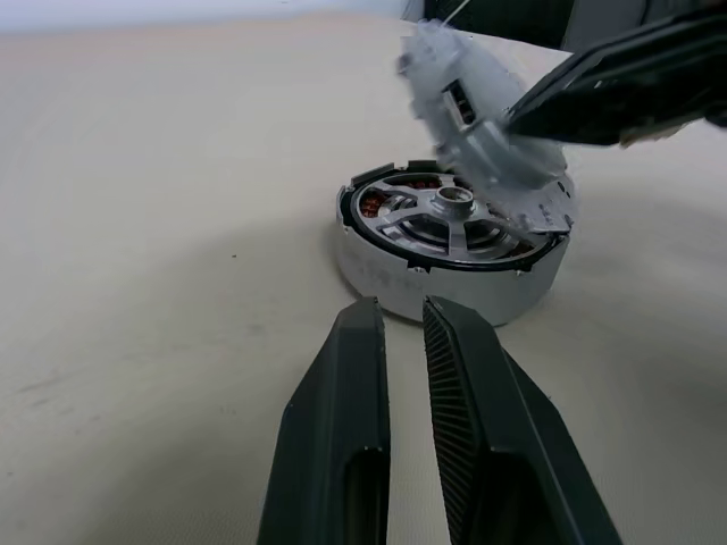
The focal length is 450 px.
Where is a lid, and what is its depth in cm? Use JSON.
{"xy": [462, 90], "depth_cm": 13.5}
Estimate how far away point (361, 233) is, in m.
0.168
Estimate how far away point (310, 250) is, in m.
0.200
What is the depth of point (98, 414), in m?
0.126
